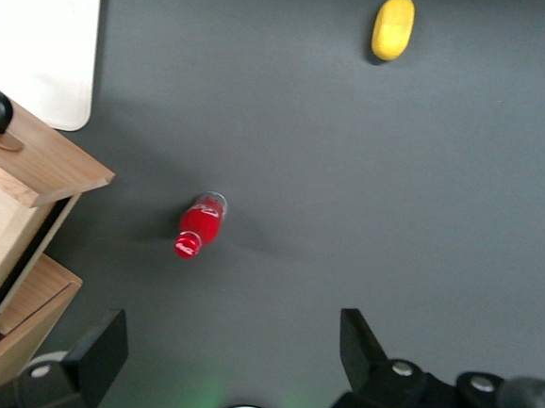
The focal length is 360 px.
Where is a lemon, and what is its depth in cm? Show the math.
Location: (392, 25)
Opposite edges: (374, 21), (411, 32)
Size in the image = √((411 − 374)² + (32 − 21)²) = 39 px
Real size ≈ 5.3 cm
Depth = focal length × real size / size in the image = 360 × 5.3 / 39 = 48.9 cm
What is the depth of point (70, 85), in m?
0.568
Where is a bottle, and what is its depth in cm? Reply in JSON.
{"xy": [199, 227], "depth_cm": 45.8}
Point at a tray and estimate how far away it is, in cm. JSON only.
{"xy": [31, 31], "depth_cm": 55.2}
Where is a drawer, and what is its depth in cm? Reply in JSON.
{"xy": [3, 168], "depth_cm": 28.0}
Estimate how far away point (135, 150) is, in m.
0.590
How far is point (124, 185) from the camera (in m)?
0.603
